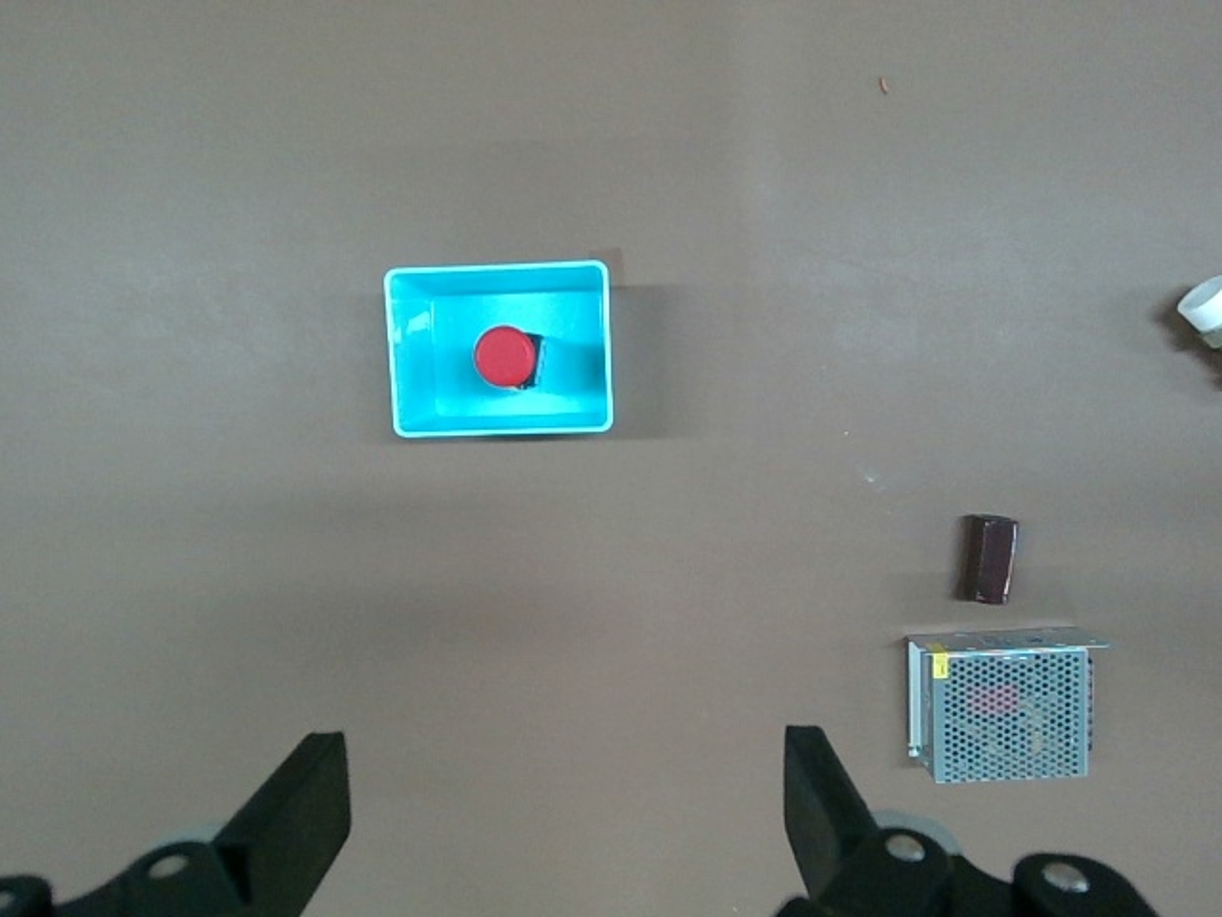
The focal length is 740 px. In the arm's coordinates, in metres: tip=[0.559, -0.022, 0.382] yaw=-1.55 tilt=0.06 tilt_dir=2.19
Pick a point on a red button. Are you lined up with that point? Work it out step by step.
Red button: at (505, 356)
Spot straight below the gripper: (631, 484)
Gap right in the picture ≈ -0.076 m
Gap up in the picture ≈ 0.095 m
Picture right, in the arm's axes = (cos(yaw), sin(yaw)) = (cos(-1.55), sin(-1.55)) = (0.021, -1.000)
Picture up, in the arm's axes = (-sin(yaw), cos(yaw)) = (1.000, 0.021)
Move = gap right · picture right + gap up · picture up = -0.076 · (0.021, -1.000) + 0.095 · (1.000, 0.021) = (0.093, 0.078) m
Target = tip + move = (0.559, -0.022) + (0.093, 0.078) = (0.652, 0.056) m
Distance to move = √(0.093² + 0.078²) = 0.121 m
Lined up (within 0.02 m)? 0.121 ≥ 0.02, so no
